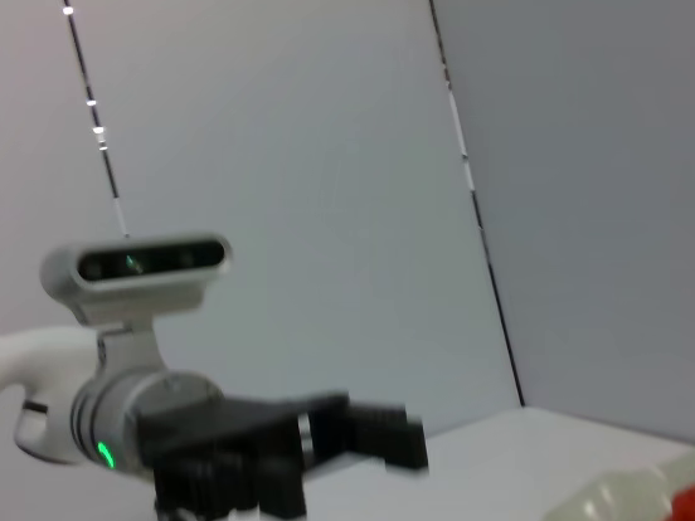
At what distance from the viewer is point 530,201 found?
840 millimetres

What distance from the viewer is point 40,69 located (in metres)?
0.810

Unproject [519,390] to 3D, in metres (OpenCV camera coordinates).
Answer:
(0.215, 0.163, 0.950)

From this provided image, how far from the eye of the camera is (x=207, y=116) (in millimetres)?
856

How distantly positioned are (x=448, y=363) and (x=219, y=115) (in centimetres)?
39.9

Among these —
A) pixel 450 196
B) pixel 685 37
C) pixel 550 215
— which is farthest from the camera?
pixel 450 196

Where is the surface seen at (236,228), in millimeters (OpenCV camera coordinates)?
(-126, -36, 862)

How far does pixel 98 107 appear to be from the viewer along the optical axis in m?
0.825

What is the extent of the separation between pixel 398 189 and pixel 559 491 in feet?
1.320

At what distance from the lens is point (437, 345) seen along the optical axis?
0.926 m

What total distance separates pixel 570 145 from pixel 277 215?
330 millimetres

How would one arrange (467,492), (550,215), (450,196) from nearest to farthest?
(467,492), (550,215), (450,196)

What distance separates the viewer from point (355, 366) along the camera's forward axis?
0.896m

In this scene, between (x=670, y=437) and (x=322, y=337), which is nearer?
(x=670, y=437)

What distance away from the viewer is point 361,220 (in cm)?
90.4

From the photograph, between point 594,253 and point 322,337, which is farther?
point 322,337

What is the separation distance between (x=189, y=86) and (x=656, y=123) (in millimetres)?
487

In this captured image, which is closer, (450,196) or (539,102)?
(539,102)

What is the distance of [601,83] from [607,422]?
1.160 feet

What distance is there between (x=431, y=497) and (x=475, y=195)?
0.382 meters

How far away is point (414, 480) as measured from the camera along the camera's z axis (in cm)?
77.8

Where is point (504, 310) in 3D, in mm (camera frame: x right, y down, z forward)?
(194, 62, 940)

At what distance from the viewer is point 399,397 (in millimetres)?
911
